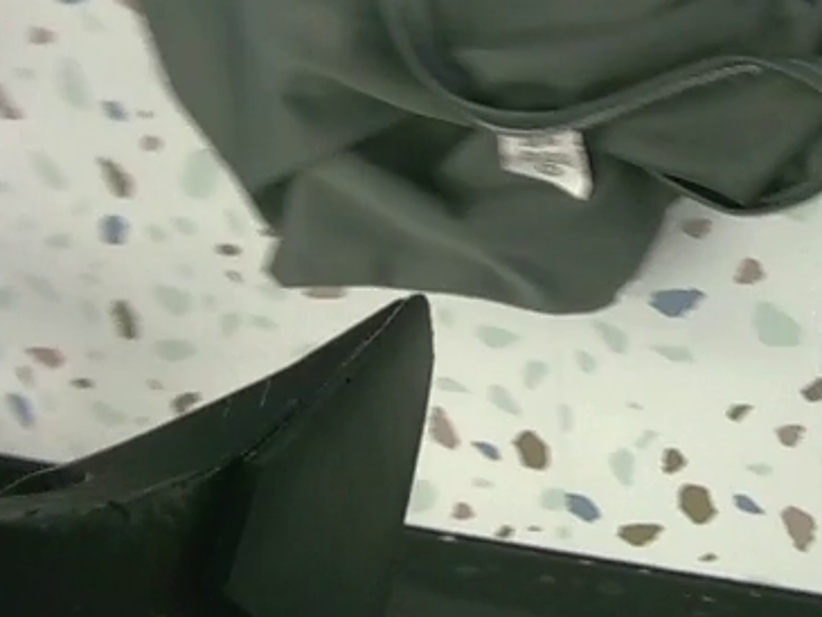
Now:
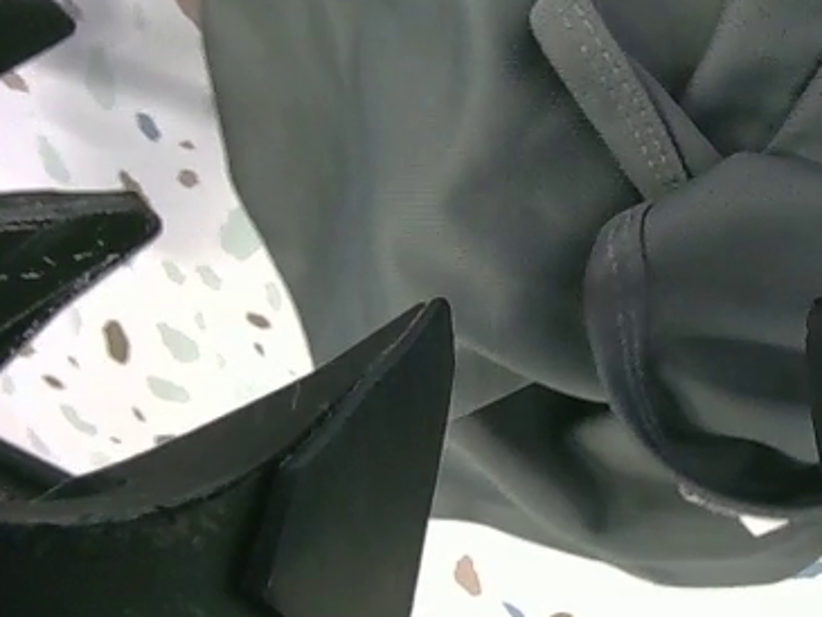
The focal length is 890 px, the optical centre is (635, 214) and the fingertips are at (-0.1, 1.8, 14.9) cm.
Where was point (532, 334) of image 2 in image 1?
[368, 59]
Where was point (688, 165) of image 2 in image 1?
out of view
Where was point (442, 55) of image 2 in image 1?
out of view
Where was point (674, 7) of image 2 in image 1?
out of view
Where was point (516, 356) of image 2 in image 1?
[360, 77]
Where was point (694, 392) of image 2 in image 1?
[478, 60]
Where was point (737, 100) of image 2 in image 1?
out of view
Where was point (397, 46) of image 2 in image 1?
out of view
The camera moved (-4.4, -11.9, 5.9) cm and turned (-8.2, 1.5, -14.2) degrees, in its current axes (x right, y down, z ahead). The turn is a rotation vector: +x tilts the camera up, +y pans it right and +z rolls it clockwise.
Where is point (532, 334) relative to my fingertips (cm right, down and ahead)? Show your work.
Match in image 1: (368, 59)
Lens distortion: small
Corrected for the turn = (368, 59) rotated by (8.2, -1.5, 14.2) degrees = (396, -145)
Shift in y = -145 − 334 = -479 px
Pixels from centre = -145 − 214 = -359 px
Depth = (focal length × move down − pixels from centre × move ahead) / shift = (890 × (-11.9) − (-359) × 5.9) / (-479) = (-10591 − (-2118.1)) / (-479) = -8472.9 / (-479) = 17.7 cm
Right of the camera = (x − centre x) × depth / focal length = (532 − 635) × 17.7 / 890 = -2.0 cm
Down from the camera = (y − centre y) × depth / focal length = (334 − 214) × 17.7 / 890 = 2.4 cm
From the fingertips = (right, down, depth) − fingertips = (-2.0, 2.4, 17.7) − (-0.1, 1.8, 14.9) = (-1.9, 0.6, 2.8) cm
Is that point where the fingertips would close? no
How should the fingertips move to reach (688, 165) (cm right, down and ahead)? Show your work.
Match in image 1: out of view, so can't triangulate
Estimated depth ≈ 16.5 cm
Right of the camera = (x − centre x) × depth / focal length = (688 − 635) × 16.5 / 890 = 1.0 cm
Down from the camera = (y − centre y) × depth / focal length = (165 − 214) × 16.5 / 890 = -0.9 cm
From the fingertips = (right, down, depth) − fingertips = (1.0, -0.9, 16.5) − (-0.1, 1.8, 14.9) = (1.1, -2.7, 1.6) cm
Is that point where the fingertips would close? no
